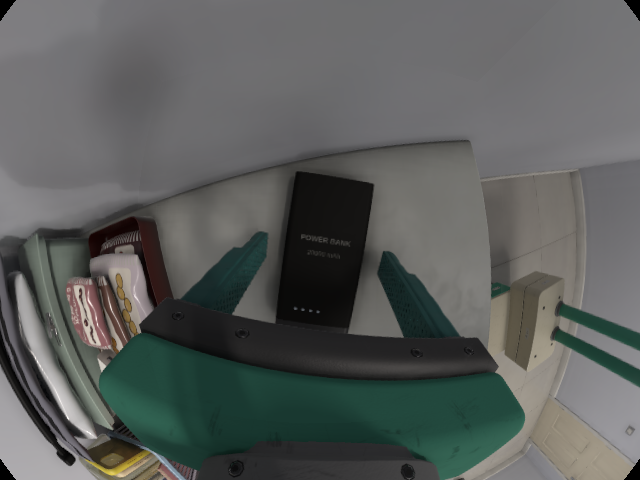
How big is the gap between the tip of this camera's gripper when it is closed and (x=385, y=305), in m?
0.09

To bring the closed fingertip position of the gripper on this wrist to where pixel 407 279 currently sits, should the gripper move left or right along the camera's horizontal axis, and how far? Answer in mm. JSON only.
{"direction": "right", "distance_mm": 56}

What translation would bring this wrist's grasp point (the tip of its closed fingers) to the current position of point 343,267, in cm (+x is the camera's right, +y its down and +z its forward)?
(1.7, 1.2, -0.3)

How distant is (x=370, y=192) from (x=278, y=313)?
0.455ft

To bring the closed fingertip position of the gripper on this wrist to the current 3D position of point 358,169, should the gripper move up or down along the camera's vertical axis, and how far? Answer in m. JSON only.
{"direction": "up", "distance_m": 0.082}

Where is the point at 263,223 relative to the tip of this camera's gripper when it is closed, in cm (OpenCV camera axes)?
(-5.9, -2.9, 1.6)

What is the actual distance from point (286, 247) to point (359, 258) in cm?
6.5

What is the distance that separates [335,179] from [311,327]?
13.7 centimetres

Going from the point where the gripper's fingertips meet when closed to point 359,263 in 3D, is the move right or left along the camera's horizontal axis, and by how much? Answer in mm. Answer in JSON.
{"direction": "right", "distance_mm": 31}

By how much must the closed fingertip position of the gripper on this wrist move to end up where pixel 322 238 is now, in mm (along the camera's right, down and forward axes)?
(-2, -14, -6)

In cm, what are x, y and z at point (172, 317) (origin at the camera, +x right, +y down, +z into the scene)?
(-5.0, 2.6, 6.5)

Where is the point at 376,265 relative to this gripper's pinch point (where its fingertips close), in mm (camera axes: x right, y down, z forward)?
(53, 13, 21)

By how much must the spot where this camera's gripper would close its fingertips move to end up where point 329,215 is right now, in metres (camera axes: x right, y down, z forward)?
(0.004, -0.034, -0.007)

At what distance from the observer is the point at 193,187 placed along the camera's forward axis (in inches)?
8.81

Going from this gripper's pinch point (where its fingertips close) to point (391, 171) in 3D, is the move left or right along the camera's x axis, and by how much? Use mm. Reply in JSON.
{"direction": "right", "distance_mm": 69}

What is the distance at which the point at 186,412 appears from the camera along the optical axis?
3.6cm

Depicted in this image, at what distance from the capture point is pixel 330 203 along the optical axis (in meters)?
0.20

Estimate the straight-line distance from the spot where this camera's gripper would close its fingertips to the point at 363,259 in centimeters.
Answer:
4.5

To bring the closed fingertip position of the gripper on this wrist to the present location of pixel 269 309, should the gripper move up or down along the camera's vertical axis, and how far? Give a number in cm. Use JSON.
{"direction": "down", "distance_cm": 6.0}

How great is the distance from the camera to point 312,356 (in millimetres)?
64
